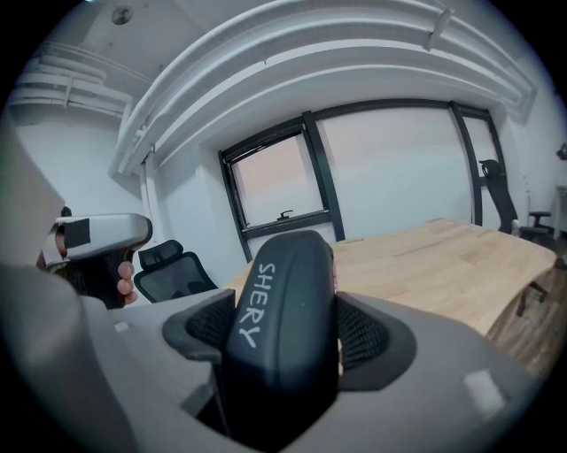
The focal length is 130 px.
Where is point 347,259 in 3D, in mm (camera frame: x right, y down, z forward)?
(283, 157, 572)

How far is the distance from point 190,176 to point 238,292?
1.12 metres

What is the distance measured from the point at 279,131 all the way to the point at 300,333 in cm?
131.6

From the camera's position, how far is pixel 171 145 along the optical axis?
1019 millimetres

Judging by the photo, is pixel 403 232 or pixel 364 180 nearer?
pixel 403 232

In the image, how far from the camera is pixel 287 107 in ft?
2.75

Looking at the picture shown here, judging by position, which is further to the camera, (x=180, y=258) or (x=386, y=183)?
(x=386, y=183)

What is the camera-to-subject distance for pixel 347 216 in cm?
107.8

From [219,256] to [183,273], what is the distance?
33.7 centimetres

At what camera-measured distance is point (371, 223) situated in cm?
103.7

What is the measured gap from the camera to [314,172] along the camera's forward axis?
1.08m

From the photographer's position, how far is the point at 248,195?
50.80 inches

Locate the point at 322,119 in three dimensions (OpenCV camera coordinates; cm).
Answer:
(32.7, -93.2, 97.9)

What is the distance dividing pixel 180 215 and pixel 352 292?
1.54m

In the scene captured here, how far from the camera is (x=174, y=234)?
1.24 m

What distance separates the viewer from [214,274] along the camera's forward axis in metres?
1.17

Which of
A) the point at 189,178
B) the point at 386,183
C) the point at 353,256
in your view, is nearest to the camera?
the point at 353,256

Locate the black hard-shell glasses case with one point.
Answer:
[283, 302]
